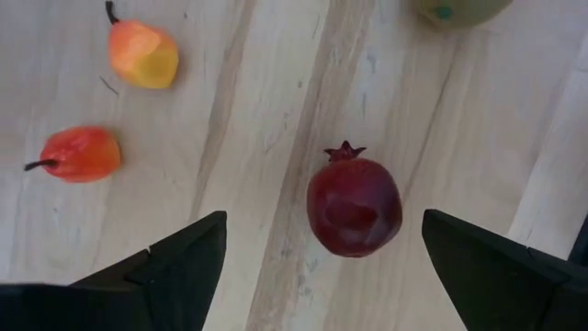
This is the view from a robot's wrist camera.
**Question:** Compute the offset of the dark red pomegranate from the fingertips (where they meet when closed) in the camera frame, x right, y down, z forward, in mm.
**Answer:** (15, -2, 18)

